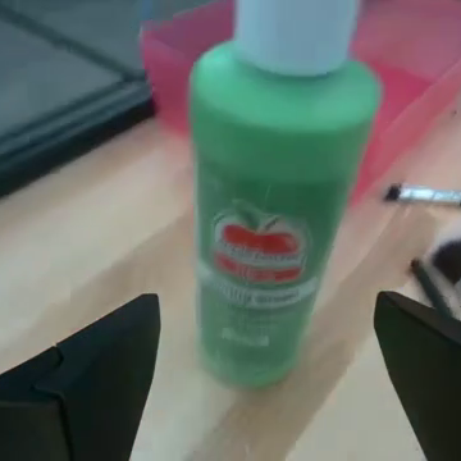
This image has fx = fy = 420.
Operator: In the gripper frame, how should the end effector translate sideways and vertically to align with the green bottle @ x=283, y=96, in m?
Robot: Right 0.001 m, up 0.053 m.
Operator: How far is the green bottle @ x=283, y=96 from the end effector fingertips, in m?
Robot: Roughly 0.053 m.
